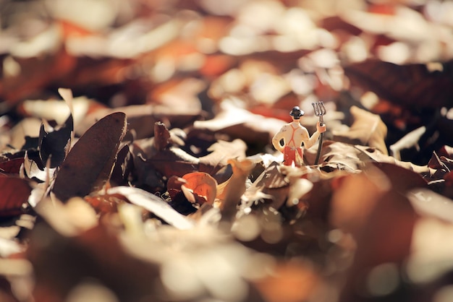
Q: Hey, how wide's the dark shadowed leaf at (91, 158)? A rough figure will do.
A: 0.01 metres
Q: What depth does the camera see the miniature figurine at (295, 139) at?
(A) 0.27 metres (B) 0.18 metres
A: (B)
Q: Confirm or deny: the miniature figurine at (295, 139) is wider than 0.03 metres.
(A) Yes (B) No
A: (B)
